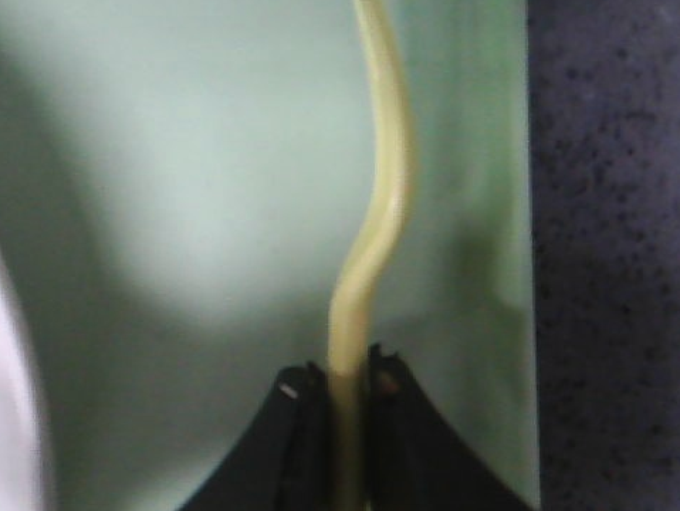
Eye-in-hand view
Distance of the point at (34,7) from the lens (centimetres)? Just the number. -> 12.5
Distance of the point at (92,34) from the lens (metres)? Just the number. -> 0.126
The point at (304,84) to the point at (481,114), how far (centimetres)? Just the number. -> 3.3
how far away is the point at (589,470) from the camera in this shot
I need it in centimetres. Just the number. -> 14.0
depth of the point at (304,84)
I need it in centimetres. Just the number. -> 12.9
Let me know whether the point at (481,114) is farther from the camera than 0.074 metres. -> yes
